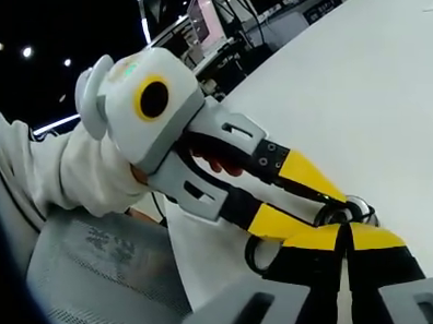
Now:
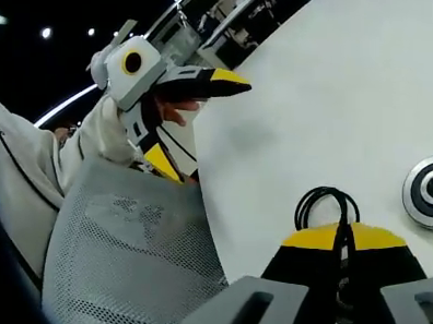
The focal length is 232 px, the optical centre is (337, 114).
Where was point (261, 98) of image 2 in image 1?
hidden
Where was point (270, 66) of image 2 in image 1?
hidden
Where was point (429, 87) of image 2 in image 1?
[356, 140]
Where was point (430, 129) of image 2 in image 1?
[353, 176]
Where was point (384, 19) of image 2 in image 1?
[328, 77]
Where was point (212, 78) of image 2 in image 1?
moved
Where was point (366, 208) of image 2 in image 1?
hidden
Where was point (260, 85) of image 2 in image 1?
hidden
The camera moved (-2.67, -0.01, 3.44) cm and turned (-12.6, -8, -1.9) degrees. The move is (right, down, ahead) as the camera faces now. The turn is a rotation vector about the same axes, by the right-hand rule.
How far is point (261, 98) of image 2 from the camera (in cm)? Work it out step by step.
In image 1: hidden, so can't triangulate
Depth ≈ 33.4 cm
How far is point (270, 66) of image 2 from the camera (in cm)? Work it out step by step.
In image 1: hidden, so can't triangulate
Depth ≈ 41.0 cm
